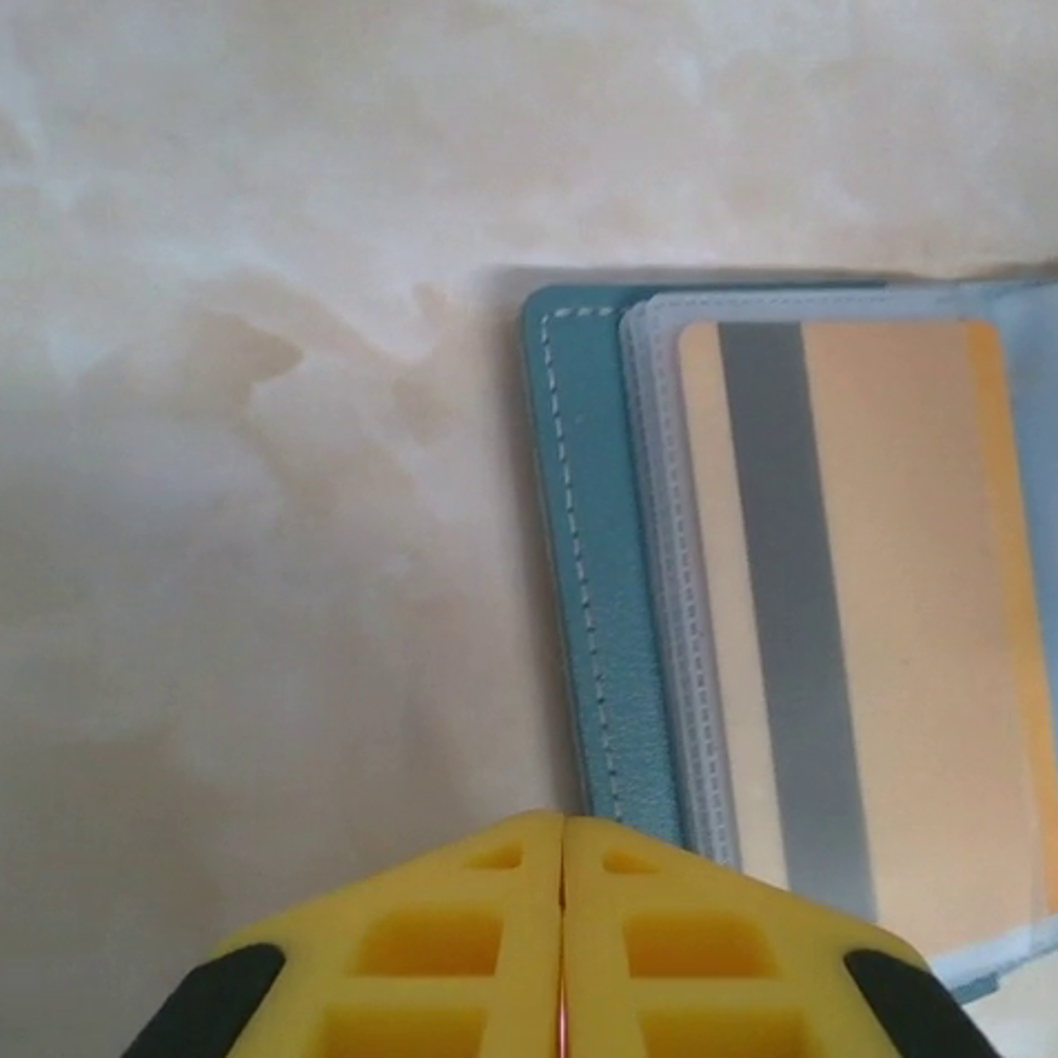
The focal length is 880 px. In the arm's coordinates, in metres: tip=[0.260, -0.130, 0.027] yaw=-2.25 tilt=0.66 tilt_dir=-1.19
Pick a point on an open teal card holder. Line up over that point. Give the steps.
Open teal card holder: at (584, 555)
Where the gripper would land: (518, 827)
Offset right in the image ≈ 0.005 m
Offset up in the image ≈ 0.034 m
Image right, in the arm's axes = (cos(yaw), sin(yaw)) = (cos(-2.25), sin(-2.25)) = (-0.628, -0.778)
Image up, in the arm's axes = (-sin(yaw), cos(yaw)) = (0.778, -0.628)
Move = offset right * image right + offset up * image up = 0.005 * (-0.628, -0.778) + 0.034 * (0.778, -0.628) = (0.023, -0.025) m
New position = tip + move = (0.260, -0.130) + (0.023, -0.025) = (0.283, -0.155) m
Length of the move = sqrt(0.023^2 + (-0.025)^2) = 0.034 m
Lined up before the move (within 0.02 m)? 0.034 >= 0.02, so no
